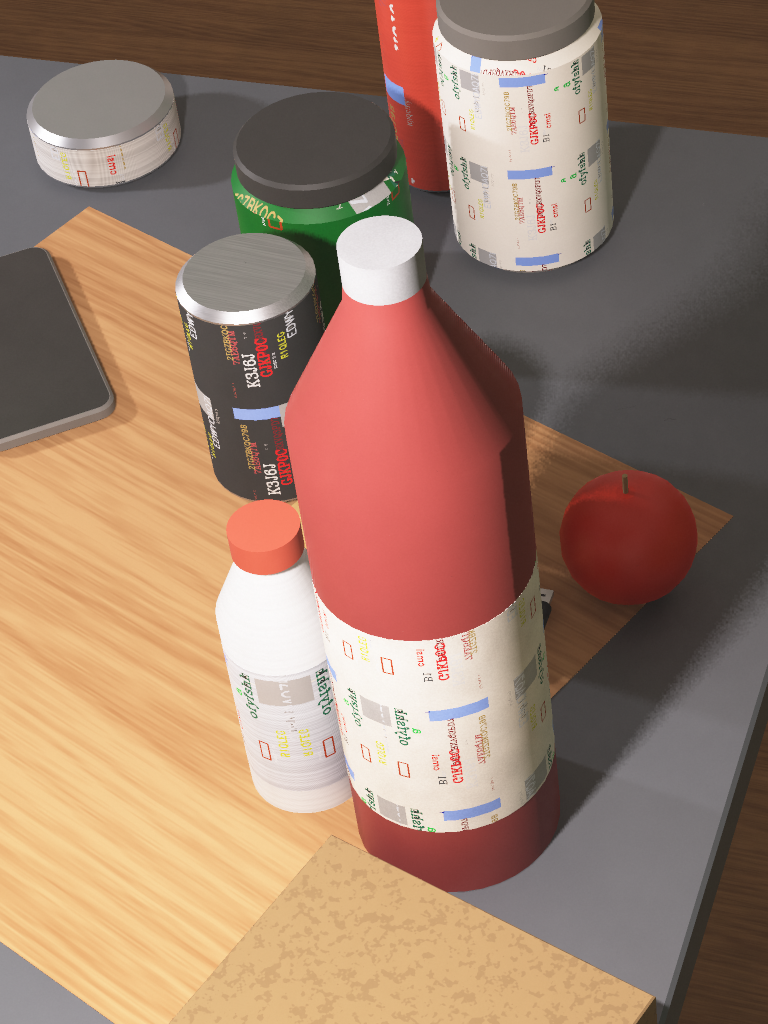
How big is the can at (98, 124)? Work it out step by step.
True span ≈ 8.3 cm
Opposite edges: (32, 138), (176, 109)
Apparent span = √((176 − 32)² + (138 − 109)²) = 147 px
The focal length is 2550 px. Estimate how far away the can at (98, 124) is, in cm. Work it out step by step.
Depth = focal length × true span ÷ apparent span = 2550 × 8.3 ÷ 147 = 144.0 cm
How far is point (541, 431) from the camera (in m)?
1.263
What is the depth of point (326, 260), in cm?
127.4
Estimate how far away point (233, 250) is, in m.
1.196
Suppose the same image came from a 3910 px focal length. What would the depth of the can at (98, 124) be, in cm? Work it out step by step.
Depth = focal length × true span ÷ apparent span = 3910 × 8.3 ÷ 147 = 220.8 cm
